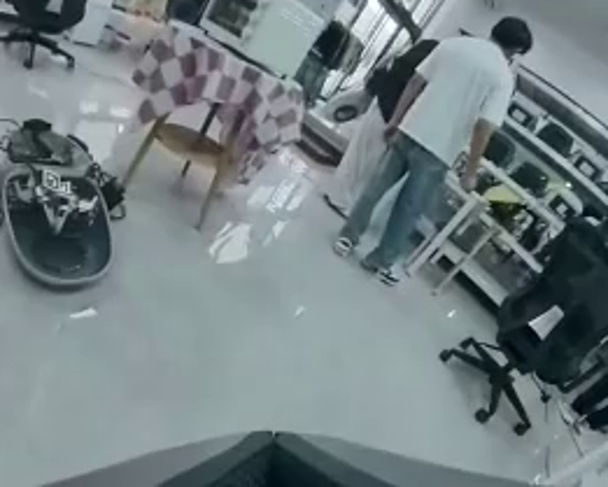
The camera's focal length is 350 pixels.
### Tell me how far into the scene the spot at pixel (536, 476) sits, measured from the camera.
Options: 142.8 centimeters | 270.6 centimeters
142.8 centimeters

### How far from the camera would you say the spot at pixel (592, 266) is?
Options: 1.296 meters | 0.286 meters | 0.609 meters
1.296 meters

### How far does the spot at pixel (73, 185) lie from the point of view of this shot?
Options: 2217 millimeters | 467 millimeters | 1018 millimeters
1018 millimeters

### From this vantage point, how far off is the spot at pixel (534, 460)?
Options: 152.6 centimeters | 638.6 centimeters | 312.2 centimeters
152.6 centimeters

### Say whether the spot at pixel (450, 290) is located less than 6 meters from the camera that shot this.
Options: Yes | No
Yes

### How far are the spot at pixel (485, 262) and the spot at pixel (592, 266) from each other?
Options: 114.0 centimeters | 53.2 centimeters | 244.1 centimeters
244.1 centimeters

